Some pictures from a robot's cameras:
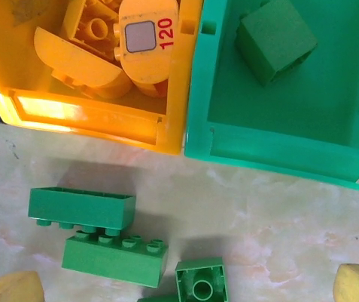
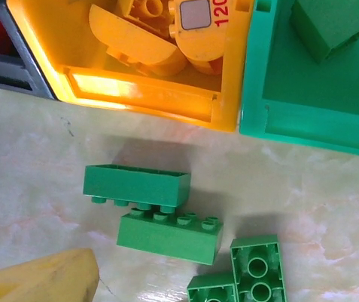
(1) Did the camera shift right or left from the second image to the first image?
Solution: right
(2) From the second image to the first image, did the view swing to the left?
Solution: no
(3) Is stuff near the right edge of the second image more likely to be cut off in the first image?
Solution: no
